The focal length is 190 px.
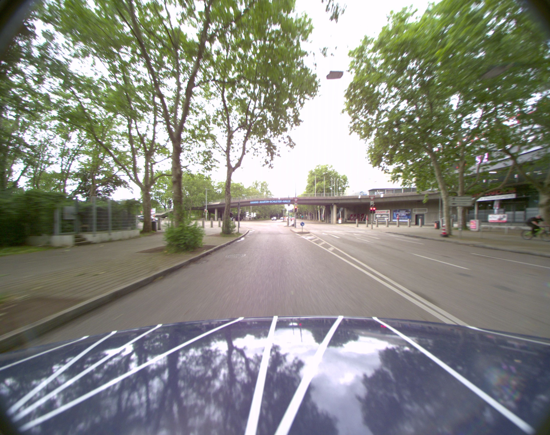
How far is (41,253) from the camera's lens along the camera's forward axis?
8635 mm

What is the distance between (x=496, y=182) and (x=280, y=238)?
26.2 meters

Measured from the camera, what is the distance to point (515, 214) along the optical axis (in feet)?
85.3

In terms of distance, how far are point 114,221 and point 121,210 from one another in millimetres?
941

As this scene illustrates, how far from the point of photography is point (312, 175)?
6674 cm

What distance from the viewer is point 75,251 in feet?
30.4

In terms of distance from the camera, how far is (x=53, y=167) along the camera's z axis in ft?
115

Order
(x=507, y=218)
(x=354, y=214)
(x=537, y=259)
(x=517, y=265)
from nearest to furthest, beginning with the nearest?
(x=517, y=265) < (x=537, y=259) < (x=507, y=218) < (x=354, y=214)

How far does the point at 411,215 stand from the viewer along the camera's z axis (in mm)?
39634

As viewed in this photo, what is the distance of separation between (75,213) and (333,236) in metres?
17.9

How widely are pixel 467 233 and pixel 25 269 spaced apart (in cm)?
3148

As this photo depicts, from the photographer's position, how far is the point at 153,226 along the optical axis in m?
18.3

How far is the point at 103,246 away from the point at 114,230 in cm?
143

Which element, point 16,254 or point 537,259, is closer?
point 16,254

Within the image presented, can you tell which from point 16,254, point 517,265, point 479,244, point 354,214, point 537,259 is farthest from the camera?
point 354,214

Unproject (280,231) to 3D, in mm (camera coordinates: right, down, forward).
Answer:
(597, 1539, 24662)

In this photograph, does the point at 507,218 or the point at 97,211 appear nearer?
the point at 97,211

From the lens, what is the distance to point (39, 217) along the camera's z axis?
31.5ft

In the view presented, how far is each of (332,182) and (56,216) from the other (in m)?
72.6

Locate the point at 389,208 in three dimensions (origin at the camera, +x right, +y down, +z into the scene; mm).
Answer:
(25532, -2491, 43554)

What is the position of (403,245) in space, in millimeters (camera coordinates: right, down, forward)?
(8218, 1683, 12460)

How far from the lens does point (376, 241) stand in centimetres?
1449

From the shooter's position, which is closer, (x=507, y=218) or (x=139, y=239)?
(x=139, y=239)
